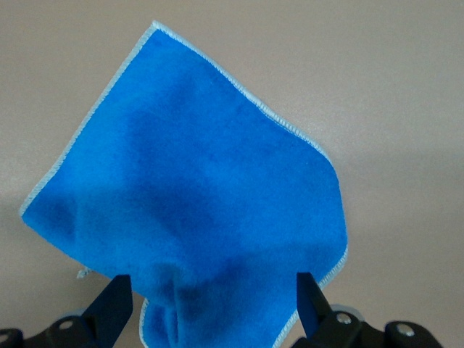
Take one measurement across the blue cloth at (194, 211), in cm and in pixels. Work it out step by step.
Physical span ≈ 15.8 cm
Opposite edges: (134, 288), (272, 112)
Span in the image = √((272 - 134)² + (288 - 112)²) = 224 px
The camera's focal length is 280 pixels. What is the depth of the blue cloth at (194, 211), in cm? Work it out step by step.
Depth = focal length · physical span / span in the image = 280 · 15.8 / 224 = 19.8 cm
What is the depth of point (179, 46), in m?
0.211
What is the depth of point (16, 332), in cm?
9.9
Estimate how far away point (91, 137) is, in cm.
19.4
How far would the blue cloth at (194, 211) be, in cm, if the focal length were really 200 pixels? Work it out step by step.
Depth = focal length · physical span / span in the image = 200 · 15.8 / 224 = 14.1 cm
